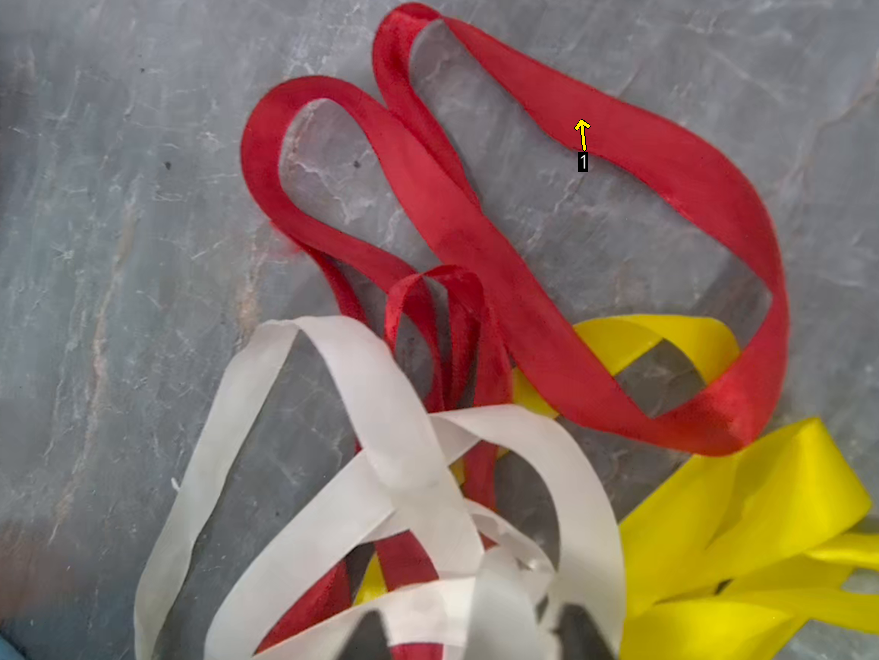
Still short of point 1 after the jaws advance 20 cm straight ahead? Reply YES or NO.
NO

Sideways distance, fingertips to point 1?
It's 3.1 cm to the right.

